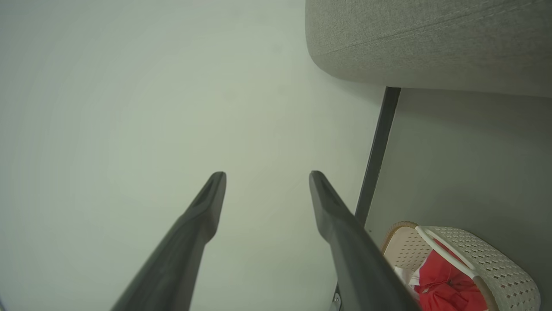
Could you estimate how far point [52, 204] is from the camera? around 560 millimeters
Looking at this photo, is point [317, 156] farther from the camera than point [456, 199]? Yes or no? yes
At what distance from the camera does point [421, 148] appear? around 524 millimeters
Point [459, 296]: less than 700 millimeters from camera? Yes or no? yes
Determine whether point [442, 139] is positioned farther from the camera than point [127, 199]. Yes or no? no
